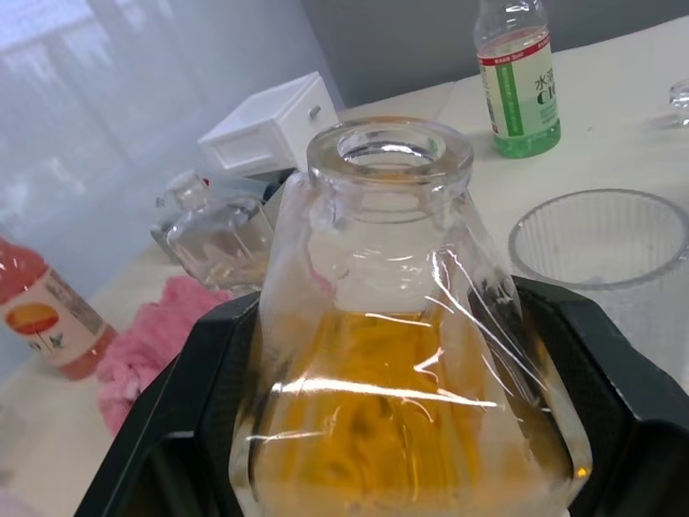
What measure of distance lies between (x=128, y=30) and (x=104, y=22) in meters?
0.04

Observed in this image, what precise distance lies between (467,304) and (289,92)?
0.57 metres

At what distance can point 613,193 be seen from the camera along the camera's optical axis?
7.81 inches

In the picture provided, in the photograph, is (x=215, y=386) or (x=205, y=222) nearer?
(x=215, y=386)

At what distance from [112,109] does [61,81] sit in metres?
0.08

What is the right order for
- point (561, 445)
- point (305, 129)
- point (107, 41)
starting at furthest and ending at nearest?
point (107, 41) → point (305, 129) → point (561, 445)

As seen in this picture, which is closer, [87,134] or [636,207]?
[636,207]

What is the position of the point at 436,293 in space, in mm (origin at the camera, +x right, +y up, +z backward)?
(18, -7, -80)

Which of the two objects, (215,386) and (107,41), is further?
(107,41)

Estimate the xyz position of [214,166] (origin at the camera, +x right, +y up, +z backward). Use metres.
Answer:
(-0.170, 0.121, -0.578)

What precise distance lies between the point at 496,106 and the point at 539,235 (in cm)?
24.8

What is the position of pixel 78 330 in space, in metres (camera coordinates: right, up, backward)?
(-0.244, -0.070, -0.396)

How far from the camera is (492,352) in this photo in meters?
0.07

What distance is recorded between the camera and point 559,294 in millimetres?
81

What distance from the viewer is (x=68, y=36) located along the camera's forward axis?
0.67 m

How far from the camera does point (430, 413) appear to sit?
7.0 centimetres

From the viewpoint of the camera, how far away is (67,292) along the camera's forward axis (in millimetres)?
397

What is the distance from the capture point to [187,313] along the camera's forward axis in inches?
14.54

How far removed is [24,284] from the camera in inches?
14.49

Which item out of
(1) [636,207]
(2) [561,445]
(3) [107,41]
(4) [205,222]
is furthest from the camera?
(3) [107,41]

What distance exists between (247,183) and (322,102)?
0.18m

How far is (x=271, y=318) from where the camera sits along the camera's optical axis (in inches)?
3.22

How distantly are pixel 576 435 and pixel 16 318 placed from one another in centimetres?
43.4
